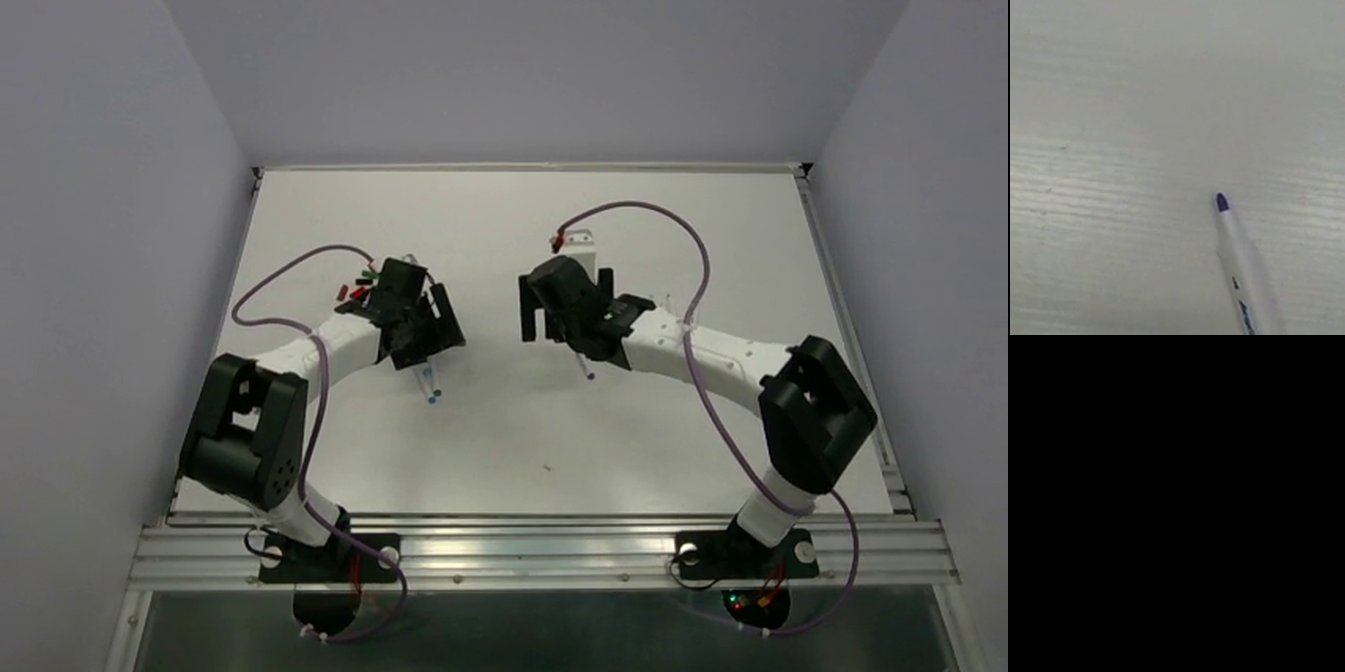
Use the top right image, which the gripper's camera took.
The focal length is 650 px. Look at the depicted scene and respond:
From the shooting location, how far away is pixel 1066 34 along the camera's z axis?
0.824ft

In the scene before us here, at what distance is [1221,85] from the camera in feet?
0.812

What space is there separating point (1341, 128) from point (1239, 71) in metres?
0.043

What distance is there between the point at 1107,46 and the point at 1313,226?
102 millimetres

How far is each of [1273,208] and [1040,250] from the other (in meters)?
0.089

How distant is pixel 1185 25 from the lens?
25.1cm

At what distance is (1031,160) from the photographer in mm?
246

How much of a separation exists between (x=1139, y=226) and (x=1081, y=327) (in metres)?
0.044

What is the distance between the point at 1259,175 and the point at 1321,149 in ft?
0.082

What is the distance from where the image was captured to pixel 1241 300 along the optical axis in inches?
9.19

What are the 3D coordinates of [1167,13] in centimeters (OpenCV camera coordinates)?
(-0.4, -5.7, 25.1)

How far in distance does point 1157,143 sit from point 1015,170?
54 millimetres

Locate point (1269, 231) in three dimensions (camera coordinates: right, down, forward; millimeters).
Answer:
(34, 24, 240)

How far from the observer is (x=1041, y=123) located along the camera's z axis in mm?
247

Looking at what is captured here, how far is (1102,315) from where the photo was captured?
0.780 feet

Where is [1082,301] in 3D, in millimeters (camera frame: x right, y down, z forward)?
(-36, 50, 238)

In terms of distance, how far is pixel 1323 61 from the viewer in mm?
248

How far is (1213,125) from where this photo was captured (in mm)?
246
